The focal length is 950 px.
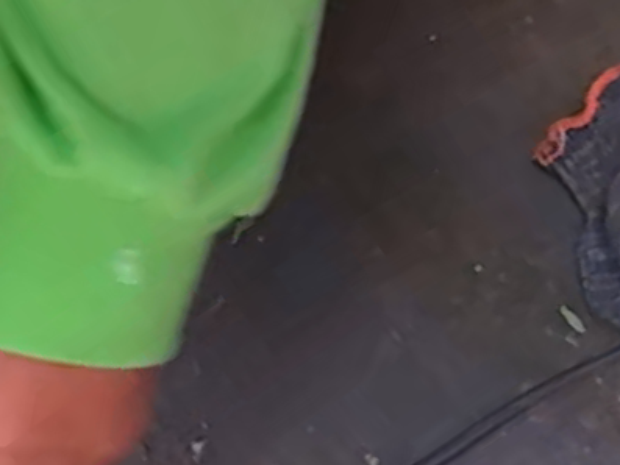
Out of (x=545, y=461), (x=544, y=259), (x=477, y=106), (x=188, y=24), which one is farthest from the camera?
(x=477, y=106)

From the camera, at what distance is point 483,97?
0.438 m

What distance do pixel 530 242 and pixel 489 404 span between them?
0.075m

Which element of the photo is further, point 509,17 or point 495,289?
point 509,17

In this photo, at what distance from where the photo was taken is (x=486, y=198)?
1.368ft

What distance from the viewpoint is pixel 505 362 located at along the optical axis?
0.379m

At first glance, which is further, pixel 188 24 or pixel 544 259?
pixel 544 259

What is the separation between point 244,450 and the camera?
376 millimetres

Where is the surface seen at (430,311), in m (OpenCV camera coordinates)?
(0.051, 0.033, 0.396)

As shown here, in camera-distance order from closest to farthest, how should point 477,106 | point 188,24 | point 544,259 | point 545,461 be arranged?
point 188,24
point 545,461
point 544,259
point 477,106

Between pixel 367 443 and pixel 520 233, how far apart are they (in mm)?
113

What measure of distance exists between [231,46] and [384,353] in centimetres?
19.7

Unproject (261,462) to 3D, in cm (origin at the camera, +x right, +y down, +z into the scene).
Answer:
(-1.9, 9.0, 37.2)

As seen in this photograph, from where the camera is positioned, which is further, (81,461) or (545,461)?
(545,461)

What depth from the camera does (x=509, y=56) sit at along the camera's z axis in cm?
45.3

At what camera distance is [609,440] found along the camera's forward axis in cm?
36.0

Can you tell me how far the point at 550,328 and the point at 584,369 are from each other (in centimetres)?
2.2

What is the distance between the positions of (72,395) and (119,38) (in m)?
0.085

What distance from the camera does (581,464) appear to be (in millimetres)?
356

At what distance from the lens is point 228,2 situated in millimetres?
220

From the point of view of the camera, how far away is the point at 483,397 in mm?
373

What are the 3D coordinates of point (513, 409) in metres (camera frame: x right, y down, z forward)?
(0.081, 0.071, 0.370)

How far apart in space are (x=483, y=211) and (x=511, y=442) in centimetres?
10.4
